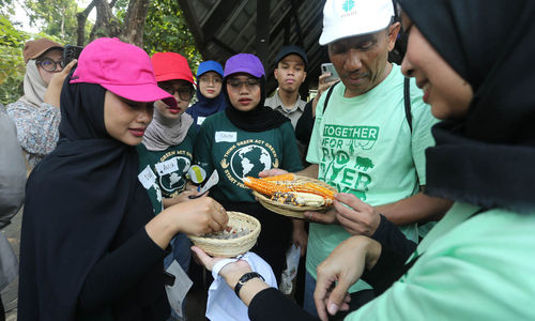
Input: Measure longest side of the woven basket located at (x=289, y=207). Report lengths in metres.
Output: 0.203 m
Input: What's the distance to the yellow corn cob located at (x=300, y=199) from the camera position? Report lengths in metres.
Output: 0.784 m
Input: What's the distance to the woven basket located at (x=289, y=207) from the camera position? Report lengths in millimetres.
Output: 788 mm
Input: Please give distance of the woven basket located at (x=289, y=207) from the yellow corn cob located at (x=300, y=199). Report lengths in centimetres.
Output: 3.4 cm
